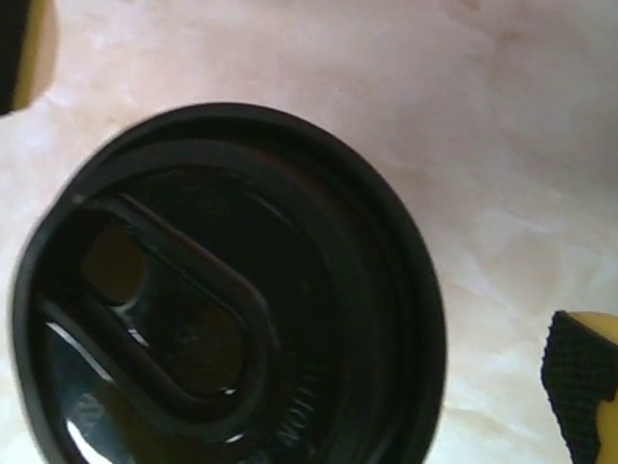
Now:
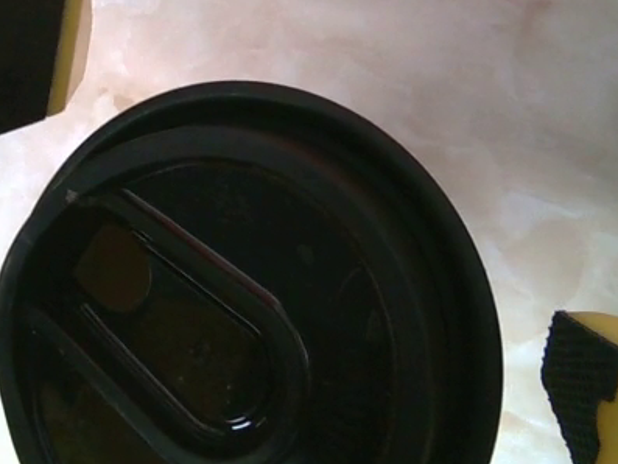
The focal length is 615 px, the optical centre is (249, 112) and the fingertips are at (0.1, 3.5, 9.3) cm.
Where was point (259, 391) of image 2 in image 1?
[235, 366]
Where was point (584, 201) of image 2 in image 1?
[556, 217]
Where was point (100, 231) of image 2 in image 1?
[103, 231]
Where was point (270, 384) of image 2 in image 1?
[245, 359]
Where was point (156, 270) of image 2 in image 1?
[151, 265]
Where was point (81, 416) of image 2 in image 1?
[85, 391]
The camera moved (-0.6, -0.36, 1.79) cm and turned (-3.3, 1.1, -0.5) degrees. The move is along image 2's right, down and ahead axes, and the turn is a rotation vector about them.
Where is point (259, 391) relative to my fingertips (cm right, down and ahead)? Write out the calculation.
Same point in image 1: (235, 366)
Lens distortion: small
Corrected for the turn = (235, 366) rotated by (3.3, -1.1, 0.5) degrees = (222, 325)
Disparity in y = 325 − 391 = -66 px
Pixels from centre = 325 − 112 = 213 px
Depth = (focal length × move down − pixels from centre × move ahead) / disparity = (615 × (-0.36) − 213 × 1.79) / (-66) = (-221.4 − 381.27) / (-66) = -602.67 / (-66) = 9.1 cm
Right of the camera = (x − centre x) × depth / focal length = (259 − 249) × 9.1 / 615 = 0.1 cm
Down from the camera = (y − centre y) × depth / focal length = (391 − 112) × 9.1 / 615 = 4.1 cm
From the fingertips = (right, down, depth) − fingertips = (0.1, 4.1, 9.1) − (0.1, 3.5, 9.3) = (0.0, 0.6, -0.2) cm
Between the fingers? yes
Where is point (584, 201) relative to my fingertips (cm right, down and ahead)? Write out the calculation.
Same point in image 1: (556, 217)
Lens distortion: small
Corrected for the turn = (556, 217) rotated by (3.3, -1.1, 0.5) degrees = (538, 183)
Disparity in x = 538 − 584 = -46 px
Pixels from centre = 538 − 249 = 289 px
Depth = (focal length × move right − pixels from centre × move ahead) / disparity = (615 × (-0.6) − 289 × 1.79) / (-46) = (-369 − 517.31) / (-46) = -886.31 / (-46) = 19.3 cm
Right of the camera = (x − centre x) × depth / focal length = (584 − 249) × 19.3 / 615 = 10.5 cm
Down from the camera = (y − centre y) × depth / focal length = (201 − 112) × 19.3 / 615 = 2.8 cm
From the fingertips = (right, down, depth) − fingertips = (10.5, 2.8, 19.3) − (0.1, 3.5, 9.3) = (10.4, -0.7, 10.0) cm
Between the fingers? no
